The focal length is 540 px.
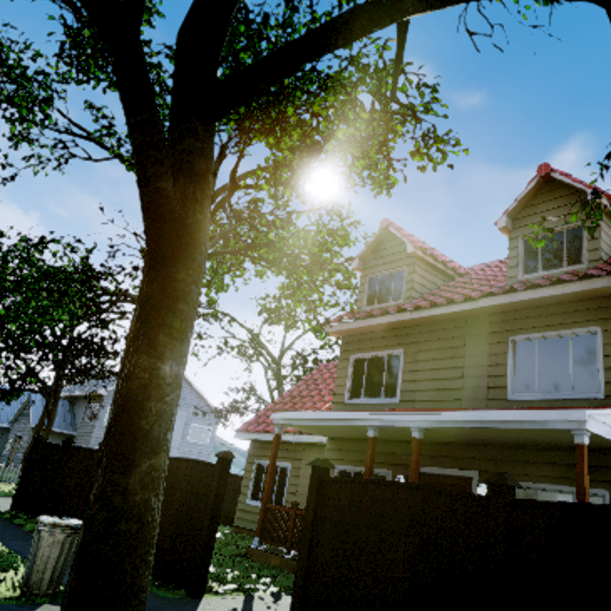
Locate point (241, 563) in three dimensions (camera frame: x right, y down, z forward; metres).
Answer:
(-1.32, 5.53, 12.10)

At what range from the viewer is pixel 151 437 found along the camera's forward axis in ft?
14.9

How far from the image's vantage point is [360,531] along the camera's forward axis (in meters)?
6.87

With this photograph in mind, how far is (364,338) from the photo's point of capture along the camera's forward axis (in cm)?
1523

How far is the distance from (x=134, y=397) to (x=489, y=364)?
911 cm

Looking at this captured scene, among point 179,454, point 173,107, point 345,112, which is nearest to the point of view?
point 173,107

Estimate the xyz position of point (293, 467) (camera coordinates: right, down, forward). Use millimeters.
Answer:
(-302, 5020, 17137)

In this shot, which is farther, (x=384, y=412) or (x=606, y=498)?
(x=384, y=412)

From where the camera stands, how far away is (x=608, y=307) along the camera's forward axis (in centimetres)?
1014

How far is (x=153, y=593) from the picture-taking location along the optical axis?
9.06 m

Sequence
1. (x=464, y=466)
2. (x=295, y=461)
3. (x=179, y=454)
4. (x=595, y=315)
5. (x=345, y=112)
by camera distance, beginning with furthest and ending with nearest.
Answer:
(x=179, y=454) > (x=295, y=461) > (x=464, y=466) > (x=595, y=315) > (x=345, y=112)

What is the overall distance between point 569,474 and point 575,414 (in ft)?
7.78

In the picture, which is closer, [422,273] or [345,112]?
[345,112]

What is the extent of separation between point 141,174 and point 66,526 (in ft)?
18.5

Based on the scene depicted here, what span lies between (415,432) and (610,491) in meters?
3.48

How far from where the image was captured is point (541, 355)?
1097 centimetres

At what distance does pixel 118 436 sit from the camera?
4.49 meters

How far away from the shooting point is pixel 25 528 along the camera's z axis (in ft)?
49.1

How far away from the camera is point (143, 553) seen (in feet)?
14.2

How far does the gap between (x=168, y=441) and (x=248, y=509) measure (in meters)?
14.5

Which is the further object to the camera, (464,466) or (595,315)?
(464,466)

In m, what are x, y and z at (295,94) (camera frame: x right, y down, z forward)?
(-0.21, -4.93, 12.24)

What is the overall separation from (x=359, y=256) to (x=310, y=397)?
571 cm
